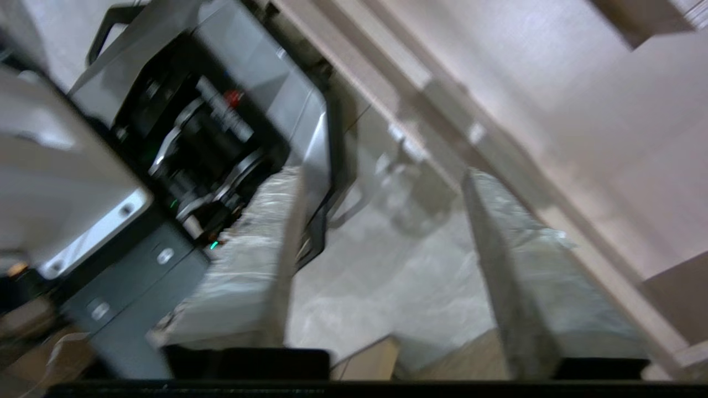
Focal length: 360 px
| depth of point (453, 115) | 46.8 centimetres. |
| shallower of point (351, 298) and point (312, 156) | Point (312, 156). |
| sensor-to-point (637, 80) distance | 38.9 centimetres. |
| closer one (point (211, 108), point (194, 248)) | Point (194, 248). |
